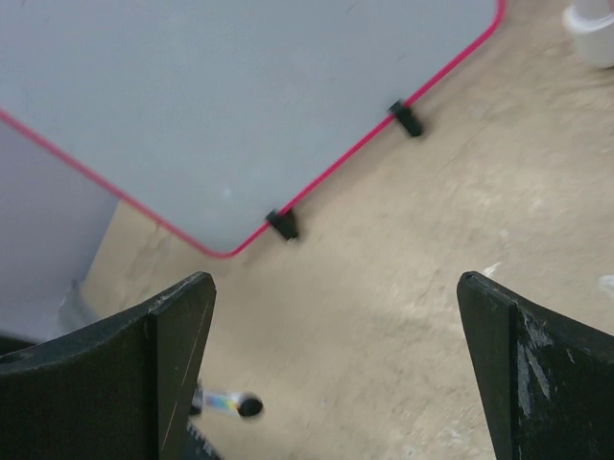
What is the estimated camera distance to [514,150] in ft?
0.935

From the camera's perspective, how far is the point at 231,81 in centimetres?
33.0

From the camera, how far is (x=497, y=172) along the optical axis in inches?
11.37

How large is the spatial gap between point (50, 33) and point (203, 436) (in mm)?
367

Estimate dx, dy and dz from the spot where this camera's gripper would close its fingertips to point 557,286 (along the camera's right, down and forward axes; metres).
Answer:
(0.141, 0.006, 0.091)

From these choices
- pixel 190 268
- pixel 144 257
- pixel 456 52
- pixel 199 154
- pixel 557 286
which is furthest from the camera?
pixel 144 257

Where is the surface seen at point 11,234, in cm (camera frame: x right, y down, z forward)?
(-46.8, 0.7, 69.6)

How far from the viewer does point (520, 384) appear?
0.097 m

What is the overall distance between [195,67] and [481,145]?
22.4cm

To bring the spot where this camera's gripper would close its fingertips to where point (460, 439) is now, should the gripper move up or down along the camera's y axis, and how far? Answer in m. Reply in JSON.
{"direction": "down", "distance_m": 0.102}

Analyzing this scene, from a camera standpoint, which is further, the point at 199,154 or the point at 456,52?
the point at 199,154

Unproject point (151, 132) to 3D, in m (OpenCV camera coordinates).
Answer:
(-0.129, -0.081, 0.358)

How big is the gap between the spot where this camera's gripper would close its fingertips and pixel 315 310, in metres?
0.222

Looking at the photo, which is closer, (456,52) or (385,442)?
(385,442)

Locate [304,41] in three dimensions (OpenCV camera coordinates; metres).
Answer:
(-0.001, -0.140, 0.312)

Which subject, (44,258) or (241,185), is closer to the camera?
(241,185)

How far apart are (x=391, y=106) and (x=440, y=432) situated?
24.4cm

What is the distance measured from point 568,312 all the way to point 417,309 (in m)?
0.099

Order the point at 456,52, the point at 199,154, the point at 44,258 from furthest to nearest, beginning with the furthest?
1. the point at 44,258
2. the point at 199,154
3. the point at 456,52

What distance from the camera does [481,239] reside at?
0.281m

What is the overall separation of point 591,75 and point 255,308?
1.115 feet

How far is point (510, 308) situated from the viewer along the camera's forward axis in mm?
103

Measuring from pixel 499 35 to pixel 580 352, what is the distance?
1.069 ft

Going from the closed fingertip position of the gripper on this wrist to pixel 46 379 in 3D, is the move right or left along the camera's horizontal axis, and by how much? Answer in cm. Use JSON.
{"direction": "left", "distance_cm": 5.2}

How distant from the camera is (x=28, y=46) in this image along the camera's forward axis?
322mm

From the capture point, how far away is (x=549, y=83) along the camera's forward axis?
11.12 inches

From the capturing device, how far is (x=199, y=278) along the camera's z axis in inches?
5.56
